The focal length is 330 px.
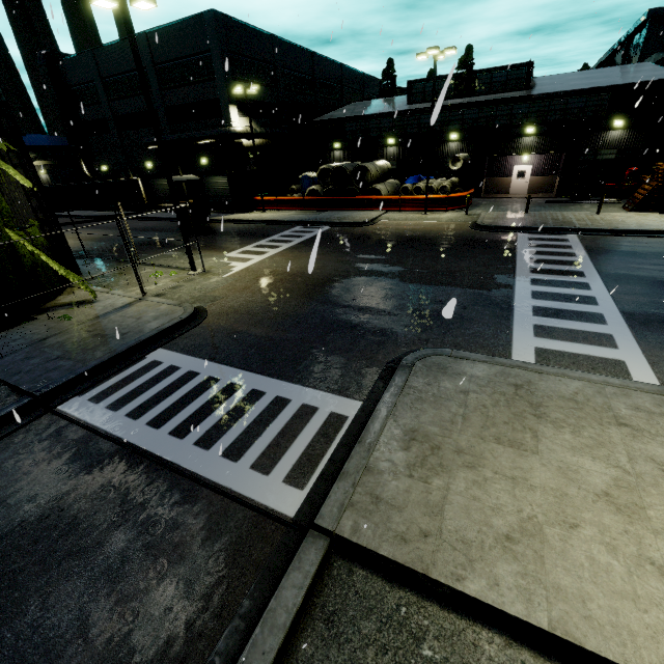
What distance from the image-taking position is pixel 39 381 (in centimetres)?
830

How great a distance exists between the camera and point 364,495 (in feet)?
16.4

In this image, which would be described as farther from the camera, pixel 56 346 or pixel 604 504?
pixel 56 346

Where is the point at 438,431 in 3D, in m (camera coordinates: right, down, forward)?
(1.93, 1.80, 6.03)

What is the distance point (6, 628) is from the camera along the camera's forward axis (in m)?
4.04

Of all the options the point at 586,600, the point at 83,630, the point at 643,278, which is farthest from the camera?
the point at 643,278

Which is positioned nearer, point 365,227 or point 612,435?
point 612,435

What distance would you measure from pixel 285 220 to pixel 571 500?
25.6m

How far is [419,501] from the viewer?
4.86 metres

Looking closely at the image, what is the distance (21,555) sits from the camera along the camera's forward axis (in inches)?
189

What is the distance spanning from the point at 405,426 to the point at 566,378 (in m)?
3.88

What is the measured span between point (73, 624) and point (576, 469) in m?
7.17

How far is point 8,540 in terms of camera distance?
5012mm

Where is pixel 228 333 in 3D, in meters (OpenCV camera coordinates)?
(-3.27, 0.05, 10.52)

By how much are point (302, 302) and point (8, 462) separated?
28.4ft

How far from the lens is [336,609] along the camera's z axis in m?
4.16

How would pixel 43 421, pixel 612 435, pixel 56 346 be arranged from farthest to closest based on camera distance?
pixel 56 346 > pixel 43 421 > pixel 612 435

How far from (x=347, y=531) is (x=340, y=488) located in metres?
0.66

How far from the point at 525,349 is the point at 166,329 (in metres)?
10.5

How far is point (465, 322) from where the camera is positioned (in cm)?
1020

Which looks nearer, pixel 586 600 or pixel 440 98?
pixel 440 98

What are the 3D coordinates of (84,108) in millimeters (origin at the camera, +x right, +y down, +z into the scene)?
(-27297, -24665, 36625)

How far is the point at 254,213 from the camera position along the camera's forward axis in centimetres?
3228
